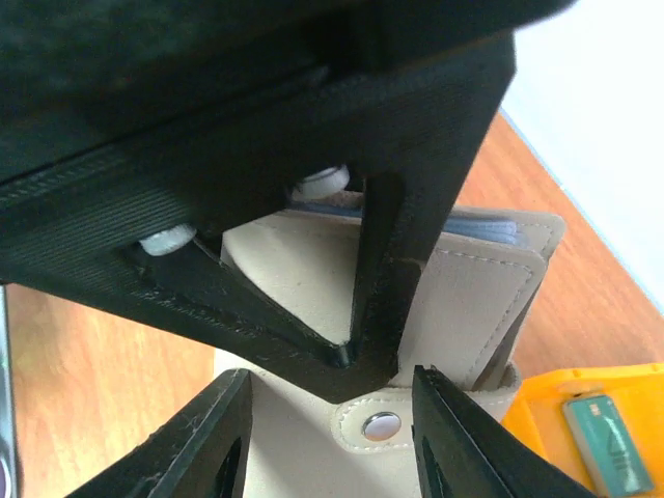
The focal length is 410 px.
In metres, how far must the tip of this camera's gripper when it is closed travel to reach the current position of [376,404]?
0.012

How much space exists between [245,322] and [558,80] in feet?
2.271

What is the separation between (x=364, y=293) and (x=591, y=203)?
2.142 feet

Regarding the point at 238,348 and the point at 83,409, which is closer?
the point at 238,348

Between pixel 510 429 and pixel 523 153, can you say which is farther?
pixel 523 153

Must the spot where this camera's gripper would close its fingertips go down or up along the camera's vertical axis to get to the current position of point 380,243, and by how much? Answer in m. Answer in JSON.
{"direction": "up", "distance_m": 0.034}

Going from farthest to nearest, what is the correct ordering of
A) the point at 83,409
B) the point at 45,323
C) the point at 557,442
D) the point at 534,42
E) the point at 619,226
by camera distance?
the point at 534,42, the point at 619,226, the point at 557,442, the point at 45,323, the point at 83,409

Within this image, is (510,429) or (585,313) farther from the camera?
(585,313)

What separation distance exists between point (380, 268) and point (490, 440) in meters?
0.031

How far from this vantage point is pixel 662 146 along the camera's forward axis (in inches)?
19.72

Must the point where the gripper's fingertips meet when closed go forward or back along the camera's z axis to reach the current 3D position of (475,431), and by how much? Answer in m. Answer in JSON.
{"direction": "back", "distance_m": 0.032}

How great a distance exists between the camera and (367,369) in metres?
0.089

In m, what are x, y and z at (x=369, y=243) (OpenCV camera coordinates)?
(0.007, 0.000, 0.069)

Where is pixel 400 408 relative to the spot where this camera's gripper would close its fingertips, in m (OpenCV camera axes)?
(0.017, 0.007, 0.006)

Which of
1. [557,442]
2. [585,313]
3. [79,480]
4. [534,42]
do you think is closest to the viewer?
[79,480]

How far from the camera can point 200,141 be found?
0.044m

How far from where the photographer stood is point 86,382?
0.346m

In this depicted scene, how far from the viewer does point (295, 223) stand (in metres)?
0.076

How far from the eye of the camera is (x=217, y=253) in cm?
7.6

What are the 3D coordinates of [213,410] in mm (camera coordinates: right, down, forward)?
(-21, 29, 72)

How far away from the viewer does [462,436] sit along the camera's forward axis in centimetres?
6.4

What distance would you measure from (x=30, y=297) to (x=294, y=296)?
395 mm

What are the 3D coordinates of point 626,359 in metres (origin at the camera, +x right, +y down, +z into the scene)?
(0.350, 0.134, 0.475)

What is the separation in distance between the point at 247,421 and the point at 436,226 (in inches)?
2.64

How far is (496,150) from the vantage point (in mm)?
625

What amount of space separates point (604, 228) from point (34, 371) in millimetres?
706

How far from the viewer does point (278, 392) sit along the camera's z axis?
0.330ft
